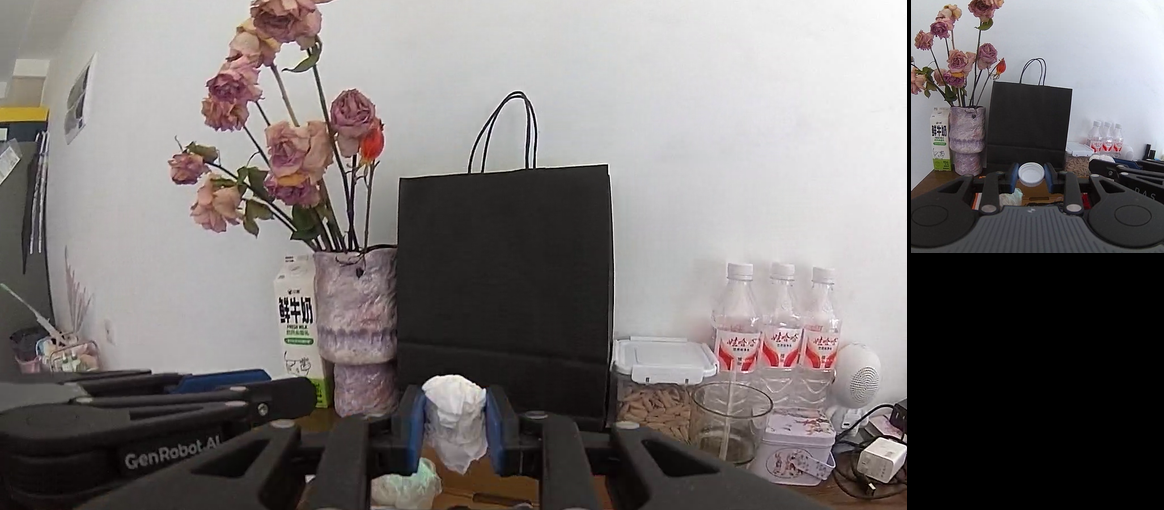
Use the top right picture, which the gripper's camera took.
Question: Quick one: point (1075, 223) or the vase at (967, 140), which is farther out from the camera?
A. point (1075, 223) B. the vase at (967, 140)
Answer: B

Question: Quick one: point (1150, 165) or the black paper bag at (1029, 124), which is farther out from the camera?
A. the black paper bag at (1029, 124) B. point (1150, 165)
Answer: A

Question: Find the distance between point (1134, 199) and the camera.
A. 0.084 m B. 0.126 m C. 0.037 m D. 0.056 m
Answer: D

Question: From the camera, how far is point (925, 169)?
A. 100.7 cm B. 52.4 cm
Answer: B

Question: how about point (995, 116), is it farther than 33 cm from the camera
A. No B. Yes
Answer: B

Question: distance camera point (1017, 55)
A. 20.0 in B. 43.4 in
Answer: A

